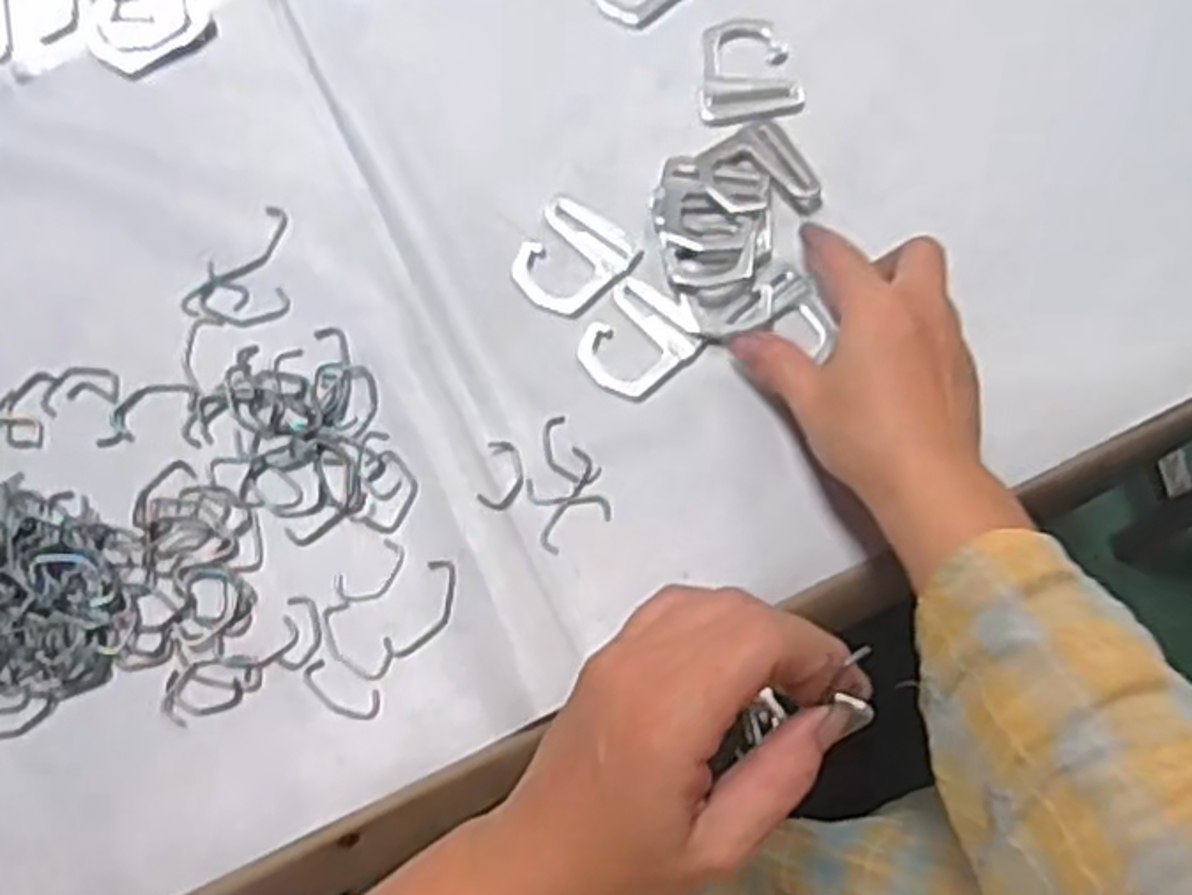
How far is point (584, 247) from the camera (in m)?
0.489
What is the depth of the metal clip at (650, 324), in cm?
48.5
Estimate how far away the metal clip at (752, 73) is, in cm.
51.2
